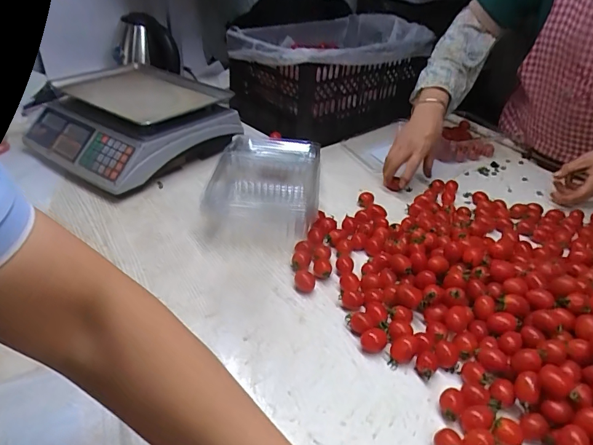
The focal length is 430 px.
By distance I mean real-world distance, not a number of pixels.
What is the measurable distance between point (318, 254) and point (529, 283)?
0.280 m

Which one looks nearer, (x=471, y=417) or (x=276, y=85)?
(x=471, y=417)

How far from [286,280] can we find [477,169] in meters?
0.546

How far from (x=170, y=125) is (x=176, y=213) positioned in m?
0.189

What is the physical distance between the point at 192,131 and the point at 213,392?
624 mm

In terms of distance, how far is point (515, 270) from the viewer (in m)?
0.559

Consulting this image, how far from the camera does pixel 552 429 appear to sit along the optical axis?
1.365ft

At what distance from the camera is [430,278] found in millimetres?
573

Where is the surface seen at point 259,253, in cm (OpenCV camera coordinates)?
(-5.9, 4.9, 66.9)

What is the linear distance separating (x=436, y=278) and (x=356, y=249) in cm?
13.9

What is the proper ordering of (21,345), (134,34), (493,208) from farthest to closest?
(134,34) > (493,208) > (21,345)

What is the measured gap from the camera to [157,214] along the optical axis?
0.760 meters

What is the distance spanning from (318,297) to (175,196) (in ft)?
1.225

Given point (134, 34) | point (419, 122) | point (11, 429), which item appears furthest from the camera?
point (134, 34)

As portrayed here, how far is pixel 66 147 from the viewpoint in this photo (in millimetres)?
857

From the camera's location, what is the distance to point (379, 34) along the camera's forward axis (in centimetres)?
126.5

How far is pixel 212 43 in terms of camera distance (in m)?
1.518

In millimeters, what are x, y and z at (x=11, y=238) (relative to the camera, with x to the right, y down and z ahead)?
(-165, 9, 246)

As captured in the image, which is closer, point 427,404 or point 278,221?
point 427,404

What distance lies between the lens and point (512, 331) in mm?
492

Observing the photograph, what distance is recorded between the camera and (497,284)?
546mm

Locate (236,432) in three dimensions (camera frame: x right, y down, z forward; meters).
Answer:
(-0.039, 0.138, 0.280)
